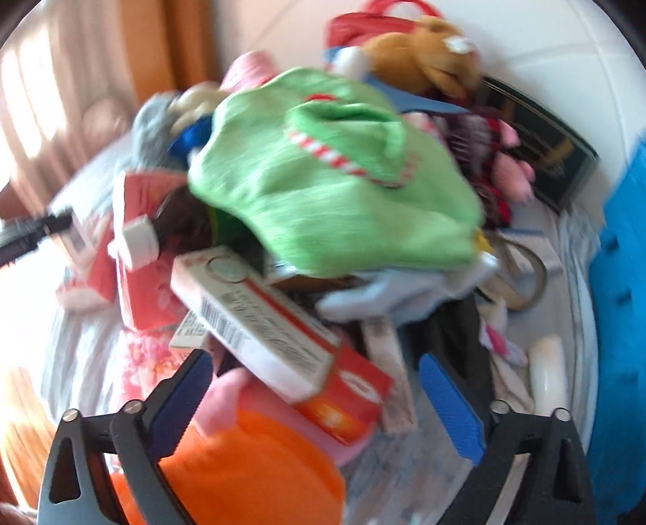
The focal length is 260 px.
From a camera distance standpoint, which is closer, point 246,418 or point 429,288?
point 246,418

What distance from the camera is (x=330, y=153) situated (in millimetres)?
140

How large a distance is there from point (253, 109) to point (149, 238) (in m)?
0.117

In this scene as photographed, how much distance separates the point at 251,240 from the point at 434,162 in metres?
0.142

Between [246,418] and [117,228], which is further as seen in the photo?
[117,228]

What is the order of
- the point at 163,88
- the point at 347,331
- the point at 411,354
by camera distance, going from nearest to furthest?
the point at 347,331 < the point at 411,354 < the point at 163,88

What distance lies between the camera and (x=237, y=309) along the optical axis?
0.385 feet

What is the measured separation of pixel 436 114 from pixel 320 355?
11.97 inches

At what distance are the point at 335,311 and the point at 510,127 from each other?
1.359 feet

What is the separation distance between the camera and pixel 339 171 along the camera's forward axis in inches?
5.36

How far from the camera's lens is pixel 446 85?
25.8cm

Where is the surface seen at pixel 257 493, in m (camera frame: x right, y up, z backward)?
(-0.024, -0.086, -0.065)

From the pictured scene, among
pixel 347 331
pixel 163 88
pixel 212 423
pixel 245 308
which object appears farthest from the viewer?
pixel 163 88

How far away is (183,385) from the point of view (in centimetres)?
7.6

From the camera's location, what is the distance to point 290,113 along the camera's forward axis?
6.14 inches

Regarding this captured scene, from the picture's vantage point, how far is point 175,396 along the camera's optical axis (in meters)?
0.069

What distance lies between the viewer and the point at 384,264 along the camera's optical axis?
0.383ft

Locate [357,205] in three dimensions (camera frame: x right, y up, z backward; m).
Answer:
(0.017, 0.027, -0.122)

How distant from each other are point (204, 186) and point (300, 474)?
14.9cm

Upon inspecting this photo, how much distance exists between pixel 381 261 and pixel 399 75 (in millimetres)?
309

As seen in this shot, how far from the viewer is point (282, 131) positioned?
153 millimetres

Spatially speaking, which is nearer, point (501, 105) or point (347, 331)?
point (347, 331)

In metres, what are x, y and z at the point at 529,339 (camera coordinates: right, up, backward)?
(0.232, -0.081, -0.212)
